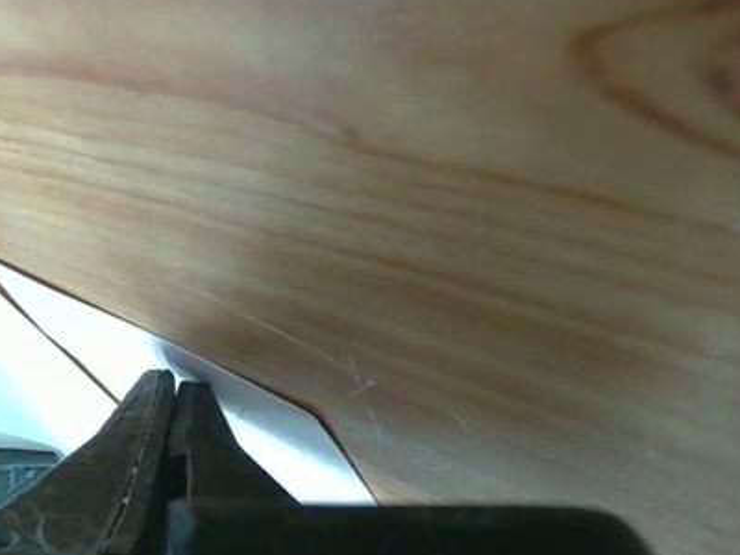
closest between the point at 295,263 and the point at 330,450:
point at 295,263
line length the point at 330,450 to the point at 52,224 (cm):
5.6
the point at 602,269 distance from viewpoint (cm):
5.5
